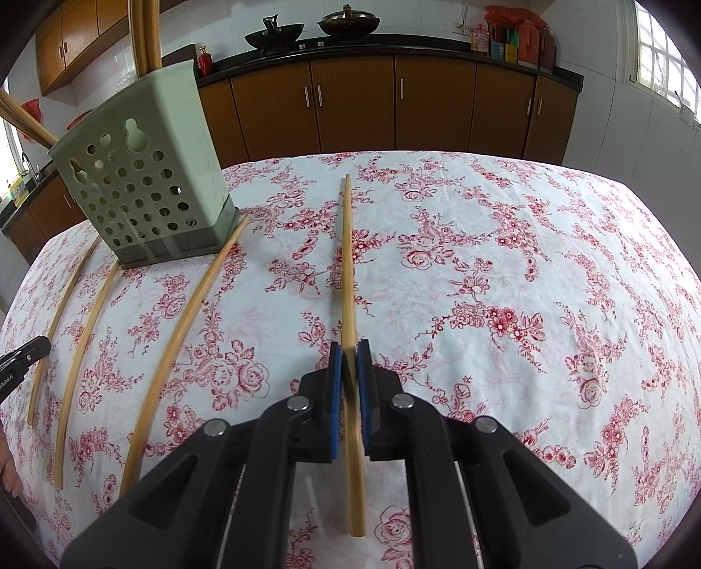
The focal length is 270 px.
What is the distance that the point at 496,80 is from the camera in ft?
2.908

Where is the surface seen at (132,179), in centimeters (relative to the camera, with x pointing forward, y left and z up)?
(12.7, 14.7, 7.2)

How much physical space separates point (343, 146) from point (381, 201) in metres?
1.173

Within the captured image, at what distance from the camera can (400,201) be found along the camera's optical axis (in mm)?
213

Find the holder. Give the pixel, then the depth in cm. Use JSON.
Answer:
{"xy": [145, 175], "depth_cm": 12.8}

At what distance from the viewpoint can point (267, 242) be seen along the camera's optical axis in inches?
7.48

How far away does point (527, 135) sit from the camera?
1103 mm

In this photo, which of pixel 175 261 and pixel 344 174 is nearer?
pixel 175 261

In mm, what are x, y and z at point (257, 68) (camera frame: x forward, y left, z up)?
(849, 407, 965)

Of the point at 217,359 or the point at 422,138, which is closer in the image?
the point at 217,359

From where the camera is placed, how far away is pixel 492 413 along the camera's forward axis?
0.337 ft

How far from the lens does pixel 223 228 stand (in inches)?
7.40

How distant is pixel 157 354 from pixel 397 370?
0.142m

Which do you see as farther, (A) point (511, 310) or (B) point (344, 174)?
(B) point (344, 174)

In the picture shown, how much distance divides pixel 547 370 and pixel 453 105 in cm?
136.3

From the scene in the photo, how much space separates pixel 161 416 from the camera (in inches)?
4.22

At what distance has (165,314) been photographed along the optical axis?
0.151 meters

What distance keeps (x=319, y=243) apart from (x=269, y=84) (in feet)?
3.911
